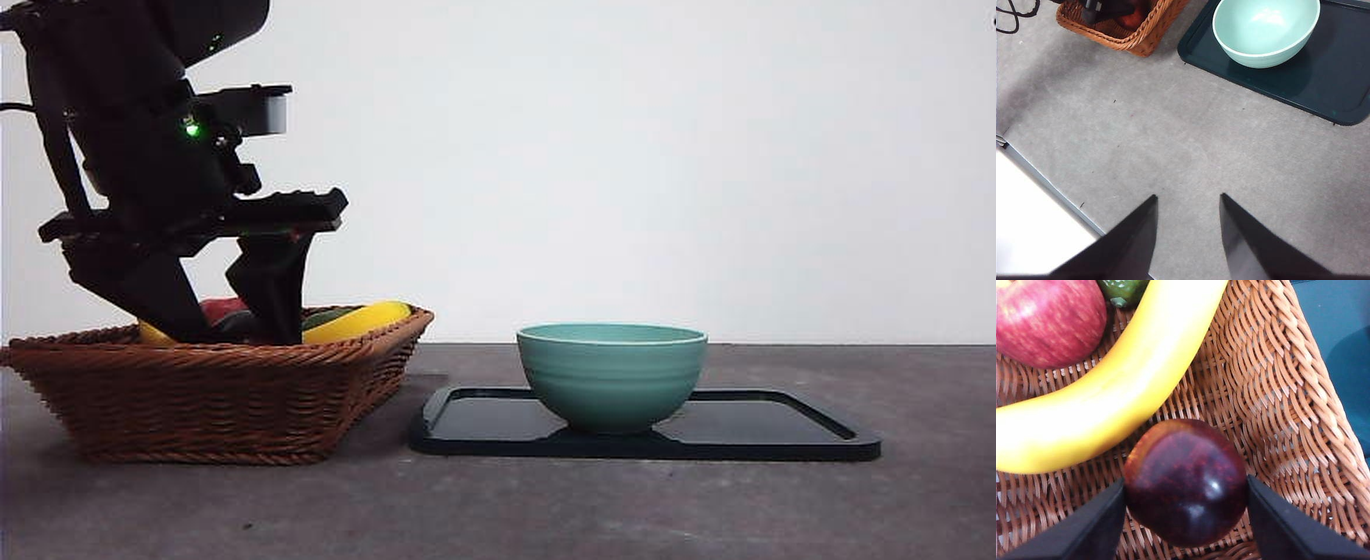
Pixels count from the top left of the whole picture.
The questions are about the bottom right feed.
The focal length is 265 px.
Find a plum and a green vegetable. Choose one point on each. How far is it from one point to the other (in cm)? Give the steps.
Plum: at (1187, 481), depth ≈ 10.0 cm
Green vegetable: at (1121, 291), depth ≈ 15.8 cm
Gap across the image ≈ 10.7 cm
Depth gap = 15.8 − 10.0 = 5.8 cm
Straight-line distance = √(gap across the image² + depth gap²) = √(10.7² + 5.8²) = 12.2 cm
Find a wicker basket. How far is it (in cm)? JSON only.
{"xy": [1276, 397], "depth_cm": 14.9}
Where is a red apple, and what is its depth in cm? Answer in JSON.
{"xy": [1051, 320], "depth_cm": 12.9}
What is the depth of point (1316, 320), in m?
0.203
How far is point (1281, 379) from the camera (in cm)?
14.5
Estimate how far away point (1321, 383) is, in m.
0.130
